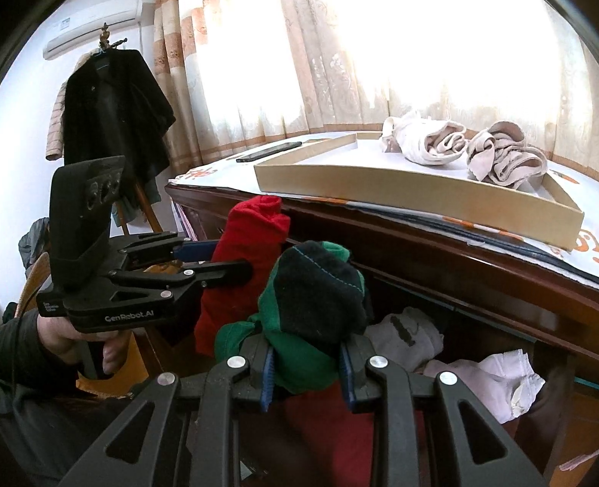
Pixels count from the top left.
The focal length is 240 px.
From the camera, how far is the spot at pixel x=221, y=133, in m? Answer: 1.094 m
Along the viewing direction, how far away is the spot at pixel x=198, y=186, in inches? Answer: 14.0 in
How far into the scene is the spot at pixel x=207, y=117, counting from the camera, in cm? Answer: 110.6 cm
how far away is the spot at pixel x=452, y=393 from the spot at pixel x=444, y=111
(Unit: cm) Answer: 62.3 cm
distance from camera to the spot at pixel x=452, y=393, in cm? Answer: 5.0 cm
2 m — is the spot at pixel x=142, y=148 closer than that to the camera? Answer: yes
